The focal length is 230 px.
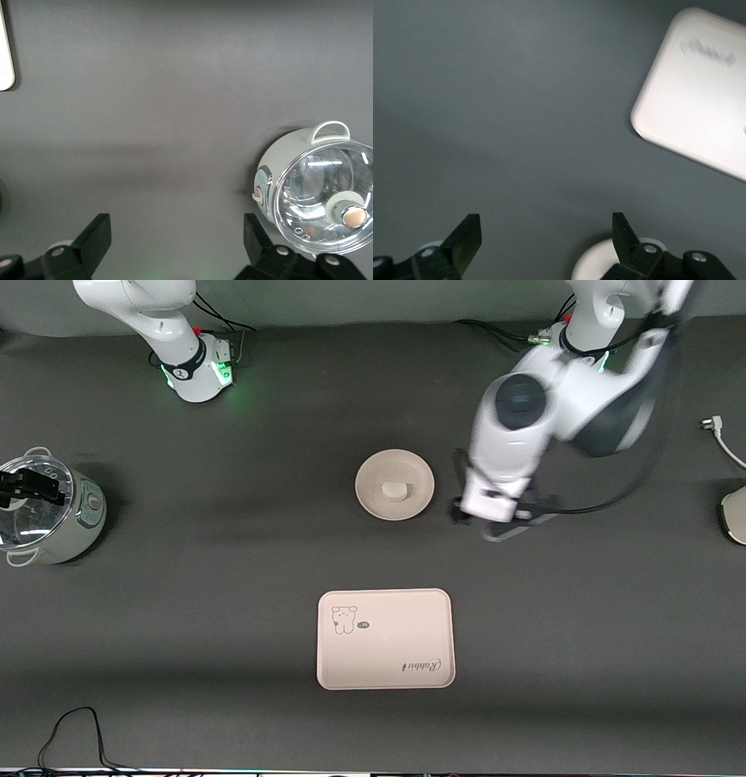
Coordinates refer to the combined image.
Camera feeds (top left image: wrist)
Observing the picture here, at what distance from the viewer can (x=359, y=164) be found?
453mm

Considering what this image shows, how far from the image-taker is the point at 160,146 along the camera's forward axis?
21.85 inches

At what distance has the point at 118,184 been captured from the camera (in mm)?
580

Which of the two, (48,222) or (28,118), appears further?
(48,222)

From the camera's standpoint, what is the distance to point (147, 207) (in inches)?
23.45

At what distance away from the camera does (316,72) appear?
0.509 m

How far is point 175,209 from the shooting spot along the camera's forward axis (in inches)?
23.46

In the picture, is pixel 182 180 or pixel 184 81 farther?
pixel 182 180

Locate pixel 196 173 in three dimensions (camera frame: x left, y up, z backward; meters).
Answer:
(-0.025, -0.084, -0.571)

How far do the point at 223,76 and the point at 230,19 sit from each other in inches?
4.65

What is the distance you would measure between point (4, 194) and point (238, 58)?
0.679 m

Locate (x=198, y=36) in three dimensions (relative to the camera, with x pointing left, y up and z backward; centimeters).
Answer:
(-2.7, 22.6, -49.5)

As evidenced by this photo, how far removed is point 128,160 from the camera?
56.5 cm

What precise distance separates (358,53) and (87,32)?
23.59 inches

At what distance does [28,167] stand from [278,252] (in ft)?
2.116

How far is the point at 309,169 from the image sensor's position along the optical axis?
51.3cm

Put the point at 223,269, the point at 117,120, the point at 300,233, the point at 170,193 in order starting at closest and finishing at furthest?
the point at 300,233 → the point at 117,120 → the point at 170,193 → the point at 223,269
